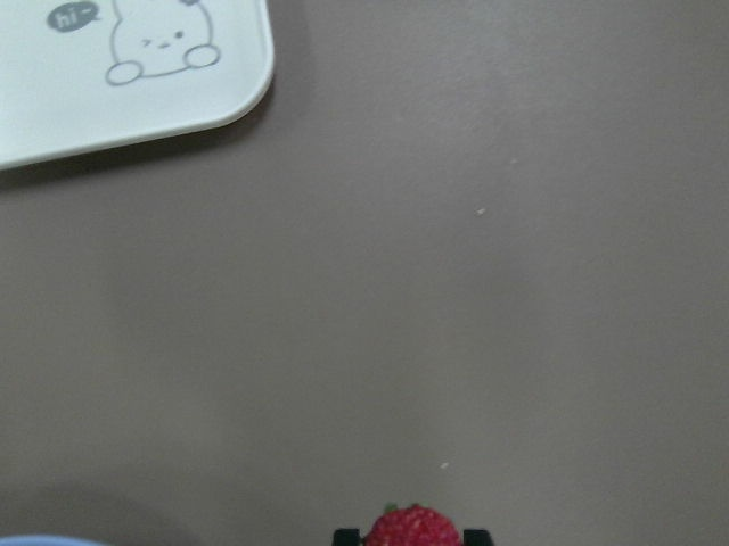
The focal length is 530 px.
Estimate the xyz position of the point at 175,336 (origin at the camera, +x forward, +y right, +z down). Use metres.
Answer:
(0.256, -0.092, 0.032)

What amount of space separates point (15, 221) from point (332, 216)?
16.5cm

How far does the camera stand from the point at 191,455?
24.9cm

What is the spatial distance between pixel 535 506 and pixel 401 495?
59mm

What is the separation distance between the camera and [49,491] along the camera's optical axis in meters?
0.25

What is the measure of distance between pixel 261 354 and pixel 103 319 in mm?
82

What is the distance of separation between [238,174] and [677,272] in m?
0.21

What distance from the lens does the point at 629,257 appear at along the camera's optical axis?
0.24 m

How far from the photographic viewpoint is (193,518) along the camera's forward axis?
246 millimetres

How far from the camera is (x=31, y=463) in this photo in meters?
0.26

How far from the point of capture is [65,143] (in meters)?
0.27

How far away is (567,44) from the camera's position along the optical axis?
0.828ft

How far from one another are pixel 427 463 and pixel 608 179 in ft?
0.51

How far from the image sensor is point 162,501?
0.25m

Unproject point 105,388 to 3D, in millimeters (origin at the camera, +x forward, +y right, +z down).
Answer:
(257, -127, 57)

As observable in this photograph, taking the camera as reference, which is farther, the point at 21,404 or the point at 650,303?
the point at 21,404

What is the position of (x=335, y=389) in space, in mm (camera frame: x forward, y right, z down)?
(246, -14, 55)

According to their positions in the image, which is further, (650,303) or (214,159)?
(214,159)

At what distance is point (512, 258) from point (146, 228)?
17.9cm

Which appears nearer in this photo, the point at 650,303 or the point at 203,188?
the point at 650,303

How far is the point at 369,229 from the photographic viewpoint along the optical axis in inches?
9.94
